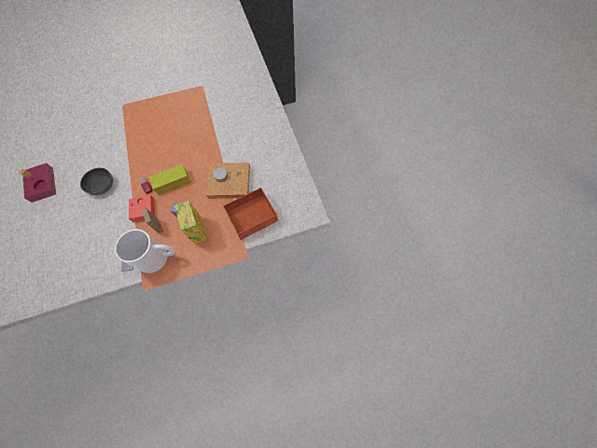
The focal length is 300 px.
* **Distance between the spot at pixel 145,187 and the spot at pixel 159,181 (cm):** 5.6
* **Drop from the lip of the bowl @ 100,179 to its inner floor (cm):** 2.5
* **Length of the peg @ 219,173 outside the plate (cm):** 1.5
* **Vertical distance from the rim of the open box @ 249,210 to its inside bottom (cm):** 3.8
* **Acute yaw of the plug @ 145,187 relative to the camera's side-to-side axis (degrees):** 58
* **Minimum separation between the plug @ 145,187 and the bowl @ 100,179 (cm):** 6.9
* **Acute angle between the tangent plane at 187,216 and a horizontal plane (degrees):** 1
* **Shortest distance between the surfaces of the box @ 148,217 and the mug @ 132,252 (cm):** 2.7
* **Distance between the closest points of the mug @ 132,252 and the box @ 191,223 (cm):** 4.1
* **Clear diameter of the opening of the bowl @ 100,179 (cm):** 7.8
